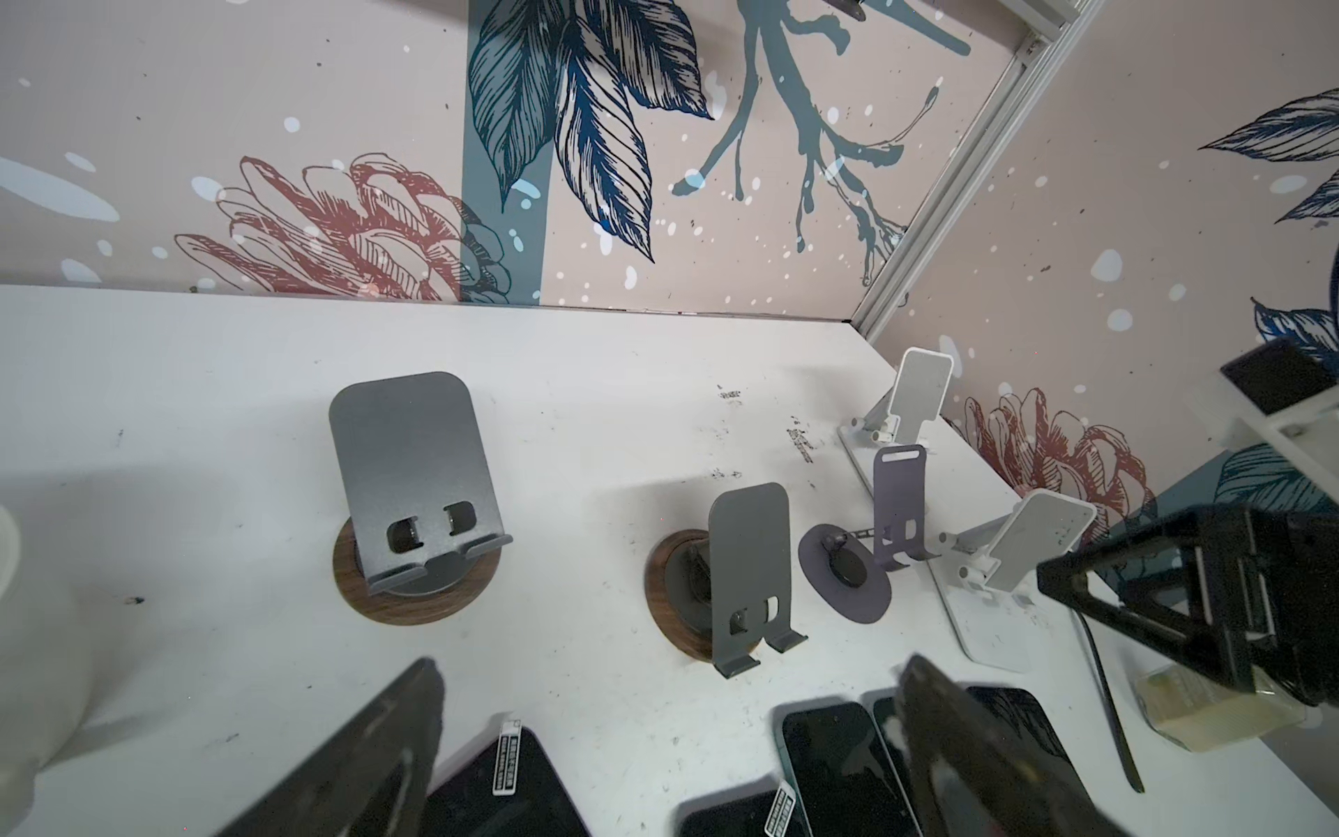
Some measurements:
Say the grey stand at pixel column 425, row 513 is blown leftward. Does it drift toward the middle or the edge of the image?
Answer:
the edge
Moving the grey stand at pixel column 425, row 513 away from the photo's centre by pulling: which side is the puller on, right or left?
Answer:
left
